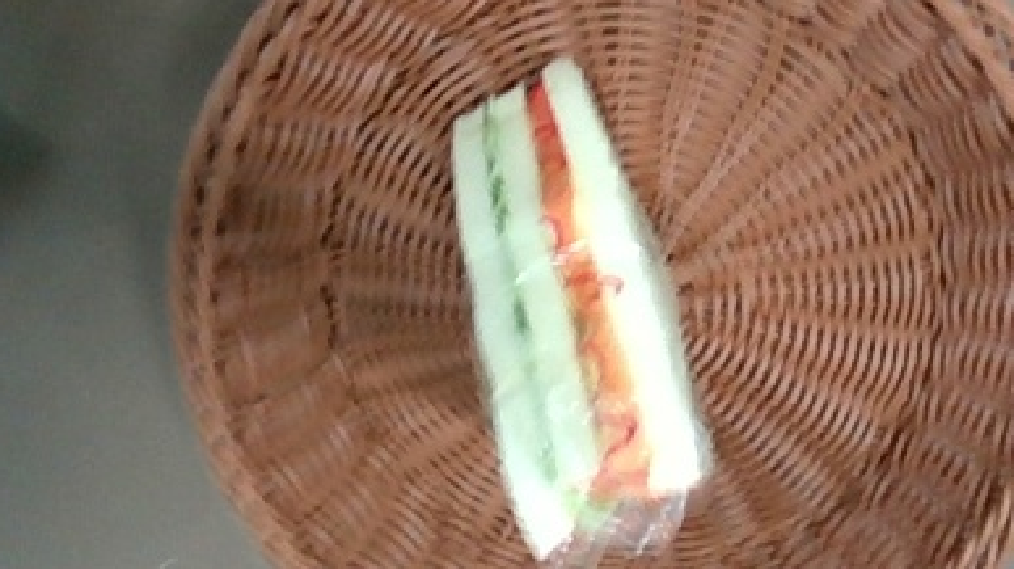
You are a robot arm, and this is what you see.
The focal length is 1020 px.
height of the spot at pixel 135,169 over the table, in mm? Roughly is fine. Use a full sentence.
Relative to the table, the height of the spot at pixel 135,169 is 0 millimetres.

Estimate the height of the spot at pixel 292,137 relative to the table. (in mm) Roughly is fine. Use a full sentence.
Relative to the table, the height of the spot at pixel 292,137 is 33 millimetres.

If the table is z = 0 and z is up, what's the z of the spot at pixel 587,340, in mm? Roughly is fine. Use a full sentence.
Measured up from the table, the spot at pixel 587,340 is at 104 millimetres.

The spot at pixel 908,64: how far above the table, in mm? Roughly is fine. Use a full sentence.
Relative to the table, the height of the spot at pixel 908,64 is 29 millimetres.

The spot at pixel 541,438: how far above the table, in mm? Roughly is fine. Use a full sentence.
Measured up from the table, the spot at pixel 541,438 is at 114 millimetres.

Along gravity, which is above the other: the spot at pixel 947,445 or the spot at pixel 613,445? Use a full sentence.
Of the spot at pixel 947,445 and the spot at pixel 613,445, the spot at pixel 613,445 is higher.

